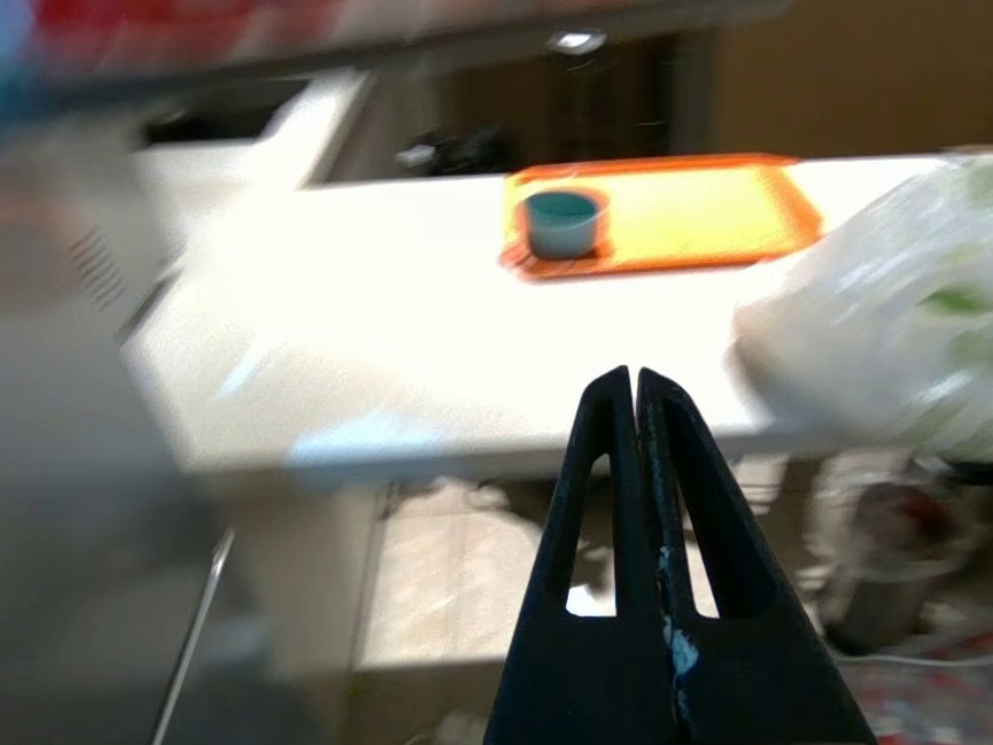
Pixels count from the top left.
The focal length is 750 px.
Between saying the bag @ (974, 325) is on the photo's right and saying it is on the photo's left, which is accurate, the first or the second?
the first
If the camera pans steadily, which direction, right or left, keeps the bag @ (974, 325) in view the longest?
right
